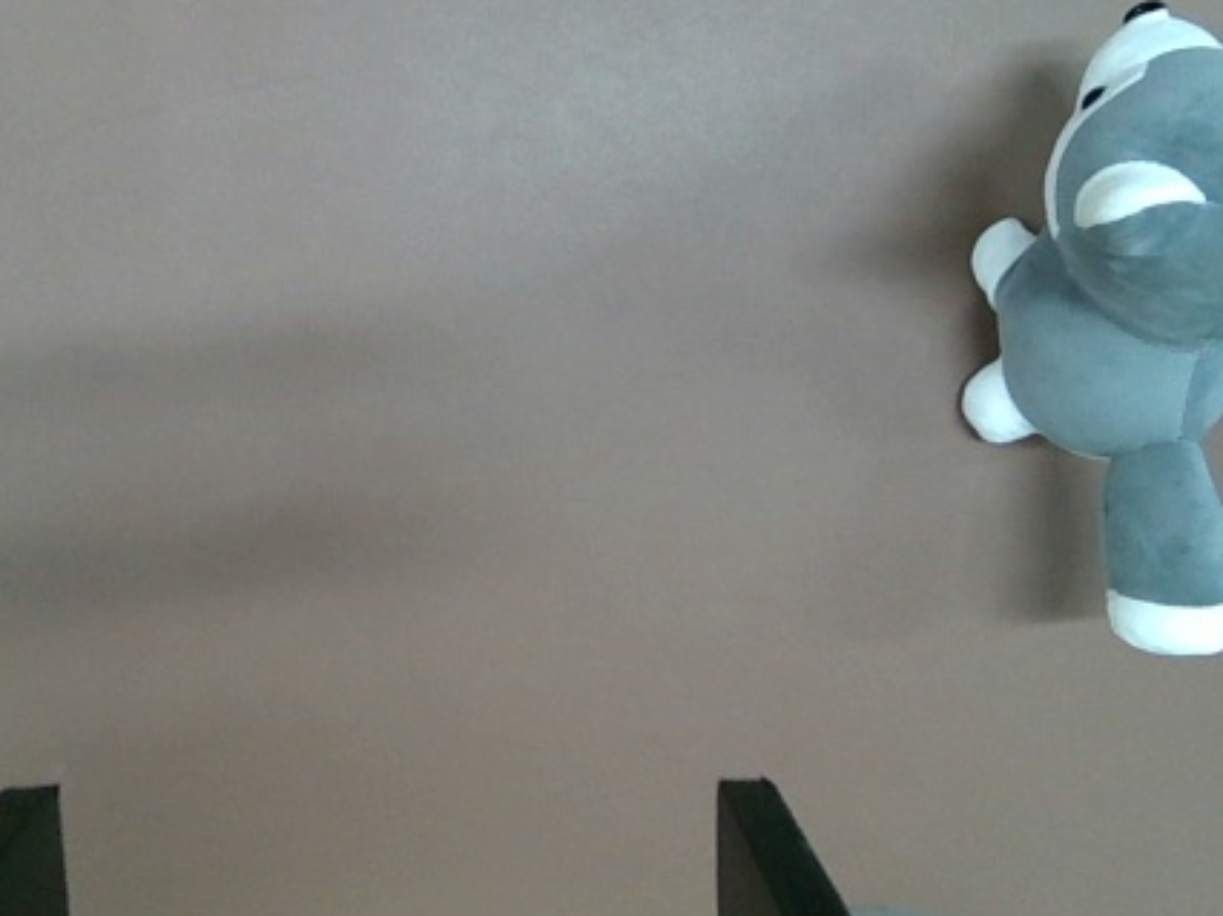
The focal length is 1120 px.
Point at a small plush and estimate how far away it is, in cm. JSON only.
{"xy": [1210, 176], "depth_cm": 39.4}
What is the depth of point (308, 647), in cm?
57.6
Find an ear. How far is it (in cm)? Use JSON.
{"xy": [1138, 205], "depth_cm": 39.6}
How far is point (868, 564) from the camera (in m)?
0.575
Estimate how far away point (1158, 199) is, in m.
0.394
